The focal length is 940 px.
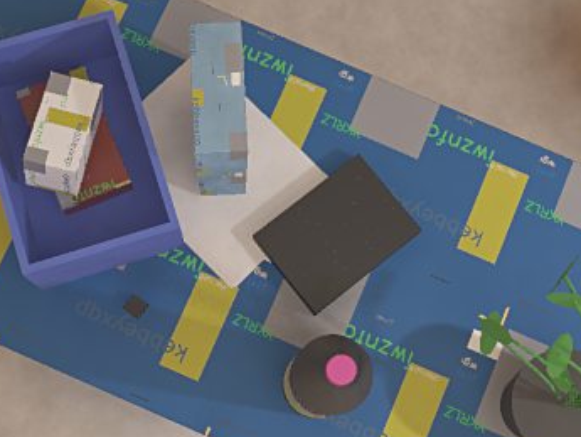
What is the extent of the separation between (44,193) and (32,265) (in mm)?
169

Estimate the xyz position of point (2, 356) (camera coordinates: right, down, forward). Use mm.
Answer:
(-572, 274, 1852)

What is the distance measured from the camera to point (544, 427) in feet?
3.730

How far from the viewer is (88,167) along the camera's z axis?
1257mm

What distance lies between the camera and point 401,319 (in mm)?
1279

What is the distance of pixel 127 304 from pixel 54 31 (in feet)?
1.193

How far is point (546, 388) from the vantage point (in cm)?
114.8

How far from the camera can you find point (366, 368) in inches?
39.79

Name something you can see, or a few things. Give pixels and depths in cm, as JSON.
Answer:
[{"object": "bottle", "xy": [329, 377], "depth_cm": 94.7}, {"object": "box", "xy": [335, 233], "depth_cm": 127.4}]

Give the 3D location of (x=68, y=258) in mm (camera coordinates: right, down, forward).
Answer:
(-272, 50, 1149)

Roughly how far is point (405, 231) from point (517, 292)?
0.585ft

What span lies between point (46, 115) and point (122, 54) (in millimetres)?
125

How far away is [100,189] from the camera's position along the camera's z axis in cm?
125.2

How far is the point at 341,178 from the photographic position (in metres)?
1.291

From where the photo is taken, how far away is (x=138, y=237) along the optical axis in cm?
116.0
